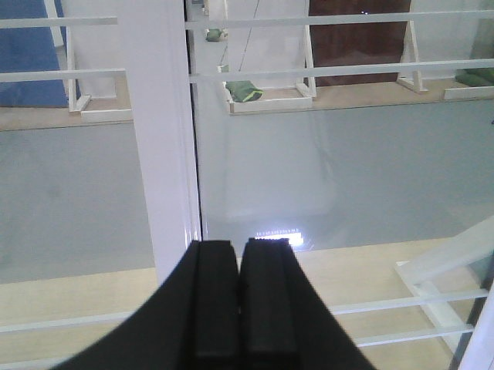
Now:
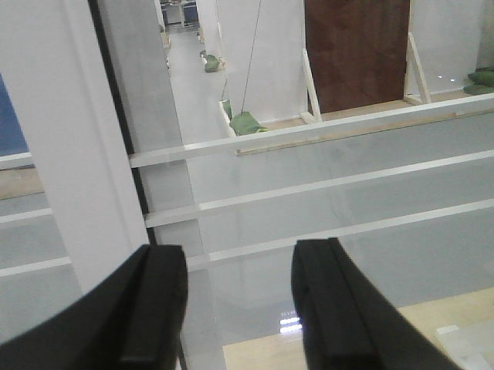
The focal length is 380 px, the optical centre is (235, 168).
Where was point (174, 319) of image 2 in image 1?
on the gripper
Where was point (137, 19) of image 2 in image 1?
out of view
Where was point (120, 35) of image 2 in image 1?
out of view
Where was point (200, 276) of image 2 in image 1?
[194, 90]
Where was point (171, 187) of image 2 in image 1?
out of view
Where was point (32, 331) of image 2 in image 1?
on the gripper
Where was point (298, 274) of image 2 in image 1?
on the gripper
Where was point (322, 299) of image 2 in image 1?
on the gripper
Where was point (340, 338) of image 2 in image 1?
on the gripper
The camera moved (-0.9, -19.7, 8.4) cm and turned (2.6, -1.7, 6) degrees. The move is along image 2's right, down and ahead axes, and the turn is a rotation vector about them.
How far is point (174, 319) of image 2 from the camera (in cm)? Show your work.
Same point in image 1: it moves with the camera, so can't triangulate
Depth by eye ≈ 9.1 cm
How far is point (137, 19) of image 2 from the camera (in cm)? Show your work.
Same point in image 1: out of view, so can't triangulate
Depth by eye ≈ 31.6 cm
